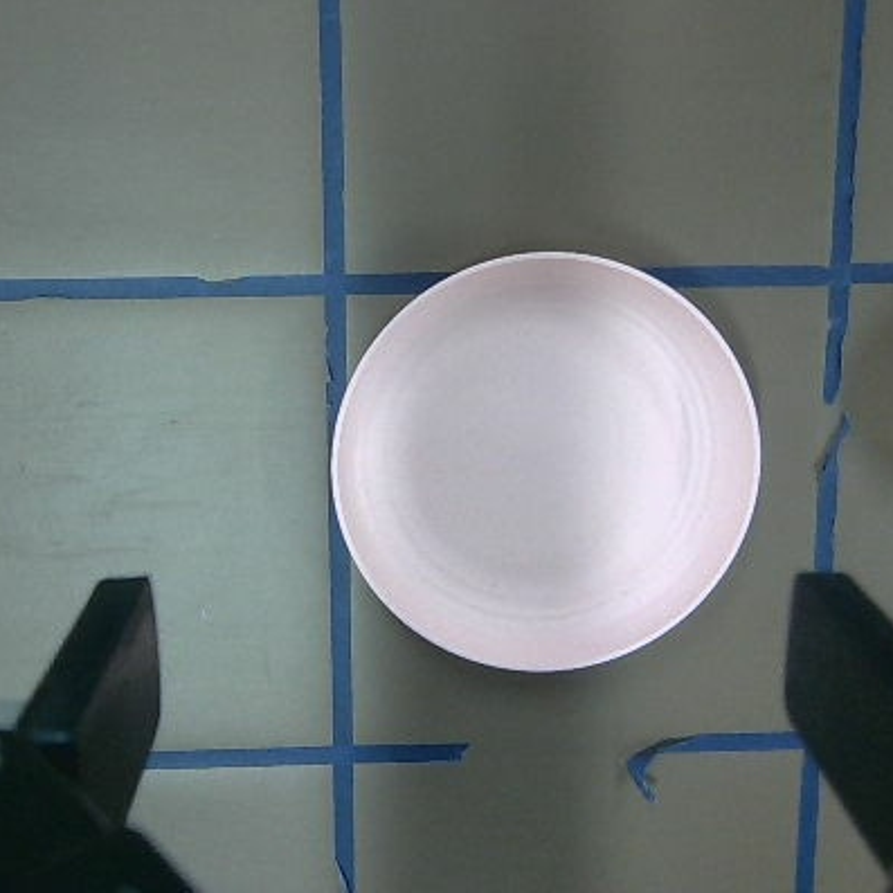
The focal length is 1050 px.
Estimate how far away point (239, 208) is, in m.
0.488
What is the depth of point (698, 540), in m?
0.500
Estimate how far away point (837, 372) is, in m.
0.509
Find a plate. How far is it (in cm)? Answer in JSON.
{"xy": [547, 459], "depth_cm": 50.7}
